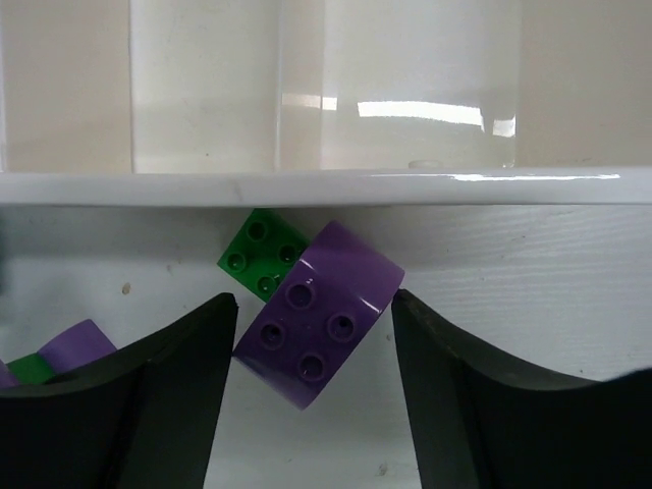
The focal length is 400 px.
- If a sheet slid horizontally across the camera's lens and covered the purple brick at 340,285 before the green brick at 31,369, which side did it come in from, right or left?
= right
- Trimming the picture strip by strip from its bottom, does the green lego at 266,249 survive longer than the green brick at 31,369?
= yes
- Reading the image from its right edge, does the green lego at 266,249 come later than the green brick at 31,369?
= no
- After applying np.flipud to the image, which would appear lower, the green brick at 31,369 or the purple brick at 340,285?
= the purple brick
